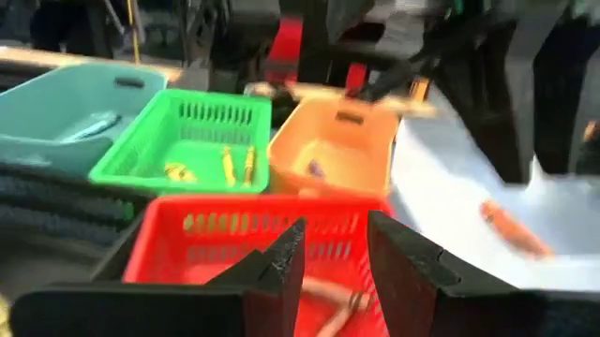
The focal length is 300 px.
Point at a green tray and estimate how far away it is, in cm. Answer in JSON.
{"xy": [190, 122], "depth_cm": 32.1}
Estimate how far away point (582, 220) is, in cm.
24.4
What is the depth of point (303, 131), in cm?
32.7
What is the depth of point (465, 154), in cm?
34.6
